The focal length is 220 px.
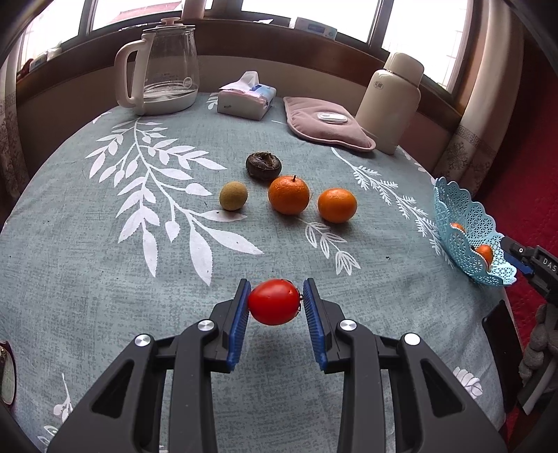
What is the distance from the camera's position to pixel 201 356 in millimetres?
60

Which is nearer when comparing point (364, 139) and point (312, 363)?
point (312, 363)

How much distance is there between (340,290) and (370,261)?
2.00 inches

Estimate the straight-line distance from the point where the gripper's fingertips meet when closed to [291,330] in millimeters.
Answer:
36

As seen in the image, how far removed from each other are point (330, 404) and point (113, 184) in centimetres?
28.3

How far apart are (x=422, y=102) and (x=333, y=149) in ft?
2.119

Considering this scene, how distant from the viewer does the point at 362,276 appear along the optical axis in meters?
0.181

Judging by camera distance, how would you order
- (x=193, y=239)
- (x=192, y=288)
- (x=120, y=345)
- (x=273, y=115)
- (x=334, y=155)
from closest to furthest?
(x=120, y=345) < (x=192, y=288) < (x=193, y=239) < (x=334, y=155) < (x=273, y=115)

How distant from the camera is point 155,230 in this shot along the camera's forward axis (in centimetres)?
16.3

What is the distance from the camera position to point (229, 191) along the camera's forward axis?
189 mm

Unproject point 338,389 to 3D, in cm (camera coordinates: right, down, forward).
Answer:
(4.0, 10.5, 10.8)

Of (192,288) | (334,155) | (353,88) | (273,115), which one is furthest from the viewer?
(353,88)

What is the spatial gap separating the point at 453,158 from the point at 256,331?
107.6 cm

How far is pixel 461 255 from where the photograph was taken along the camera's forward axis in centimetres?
19.4

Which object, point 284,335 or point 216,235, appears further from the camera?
point 216,235

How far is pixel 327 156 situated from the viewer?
31.5cm

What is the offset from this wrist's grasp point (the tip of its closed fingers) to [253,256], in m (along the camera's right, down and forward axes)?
(-0.019, -0.013, 0.041)

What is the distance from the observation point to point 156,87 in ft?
1.026

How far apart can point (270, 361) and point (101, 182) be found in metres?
0.247

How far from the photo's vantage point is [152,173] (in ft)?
0.686

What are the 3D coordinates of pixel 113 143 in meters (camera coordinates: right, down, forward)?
(-0.240, -0.128, 0.229)

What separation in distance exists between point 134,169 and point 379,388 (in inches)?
11.16

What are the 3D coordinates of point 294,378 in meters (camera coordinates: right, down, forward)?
(0.011, 0.093, 0.111)

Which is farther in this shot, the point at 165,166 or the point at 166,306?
the point at 165,166

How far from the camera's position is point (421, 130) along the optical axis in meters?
0.682

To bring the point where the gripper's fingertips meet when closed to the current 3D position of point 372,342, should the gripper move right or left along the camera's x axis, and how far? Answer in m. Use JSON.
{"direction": "right", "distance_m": 0.036}

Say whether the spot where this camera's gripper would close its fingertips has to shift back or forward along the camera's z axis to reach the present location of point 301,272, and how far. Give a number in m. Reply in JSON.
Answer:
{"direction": "forward", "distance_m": 0.041}
